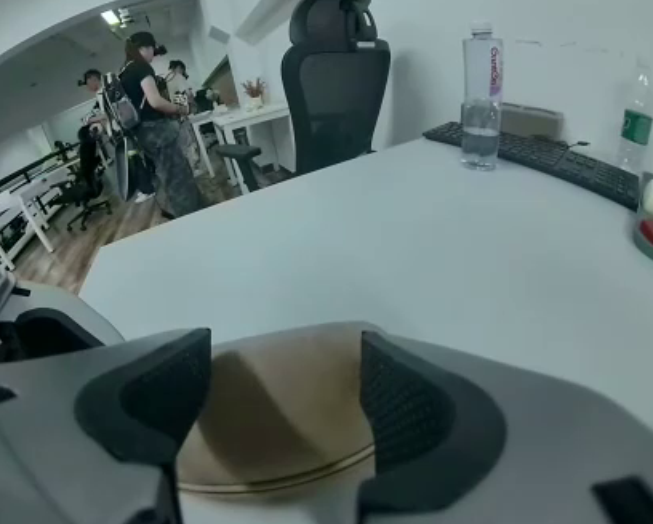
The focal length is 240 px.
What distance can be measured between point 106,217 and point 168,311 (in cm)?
331.3

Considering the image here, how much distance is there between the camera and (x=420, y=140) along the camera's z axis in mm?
511

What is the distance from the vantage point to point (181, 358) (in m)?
0.07

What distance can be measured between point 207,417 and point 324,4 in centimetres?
83.1

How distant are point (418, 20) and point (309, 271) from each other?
925 millimetres

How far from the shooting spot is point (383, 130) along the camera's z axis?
3.259 ft

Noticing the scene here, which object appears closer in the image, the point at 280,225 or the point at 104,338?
the point at 104,338

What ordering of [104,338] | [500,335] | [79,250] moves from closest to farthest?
[104,338] → [500,335] → [79,250]

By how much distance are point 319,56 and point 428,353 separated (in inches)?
27.06

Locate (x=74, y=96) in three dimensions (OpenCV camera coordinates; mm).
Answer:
(-4281, -2642, 2114)

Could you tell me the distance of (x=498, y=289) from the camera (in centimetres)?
19.8

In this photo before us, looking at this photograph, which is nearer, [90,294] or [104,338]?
[104,338]

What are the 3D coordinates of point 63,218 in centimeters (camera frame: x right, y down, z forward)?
(-398.9, -45.4, 236.0)

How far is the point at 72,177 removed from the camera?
213.3cm

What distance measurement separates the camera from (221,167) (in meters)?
2.81

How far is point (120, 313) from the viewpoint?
20.7 centimetres

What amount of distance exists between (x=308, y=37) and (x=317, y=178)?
42.8 cm

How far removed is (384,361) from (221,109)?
2424mm

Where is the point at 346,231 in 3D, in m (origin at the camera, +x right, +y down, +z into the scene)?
(0.024, -0.035, 0.283)

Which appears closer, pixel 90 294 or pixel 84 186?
pixel 90 294

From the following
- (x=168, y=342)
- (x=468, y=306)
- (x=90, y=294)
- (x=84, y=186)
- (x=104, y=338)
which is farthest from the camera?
(x=84, y=186)

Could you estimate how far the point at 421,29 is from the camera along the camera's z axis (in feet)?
1.87

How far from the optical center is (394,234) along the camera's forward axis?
0.27 m
